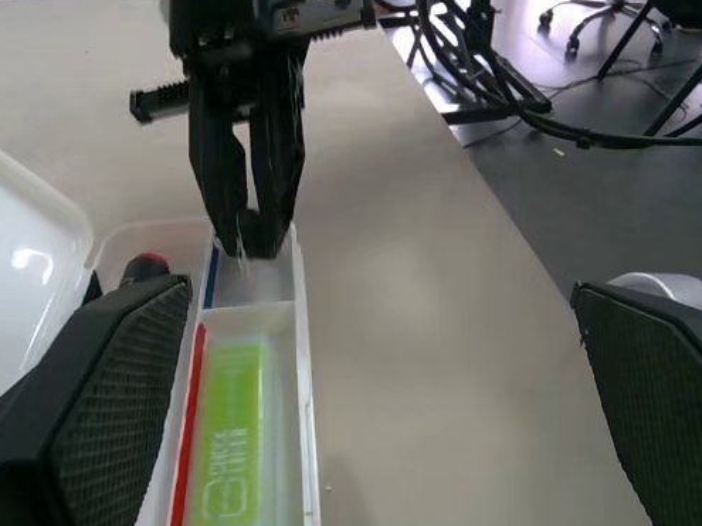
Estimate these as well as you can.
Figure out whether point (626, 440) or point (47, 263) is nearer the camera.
point (626, 440)

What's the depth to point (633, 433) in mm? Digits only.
83

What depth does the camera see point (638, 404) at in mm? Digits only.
82

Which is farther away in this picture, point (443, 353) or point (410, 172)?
point (410, 172)

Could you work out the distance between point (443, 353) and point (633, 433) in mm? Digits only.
128

